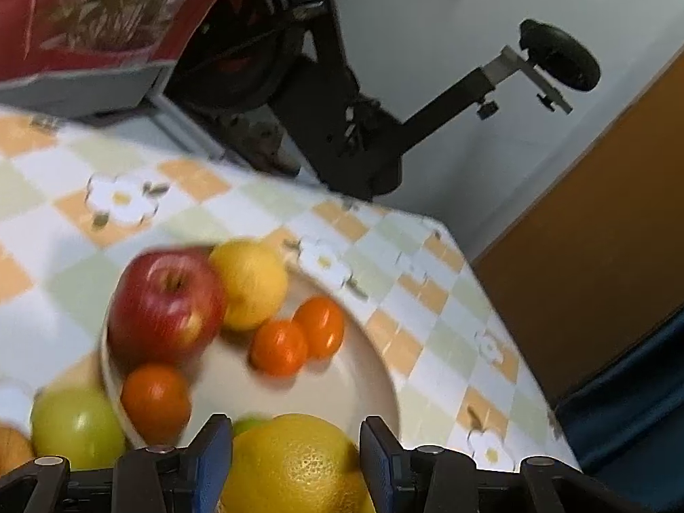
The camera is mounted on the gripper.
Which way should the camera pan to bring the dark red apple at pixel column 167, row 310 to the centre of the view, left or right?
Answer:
left
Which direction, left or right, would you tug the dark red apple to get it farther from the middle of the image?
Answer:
left
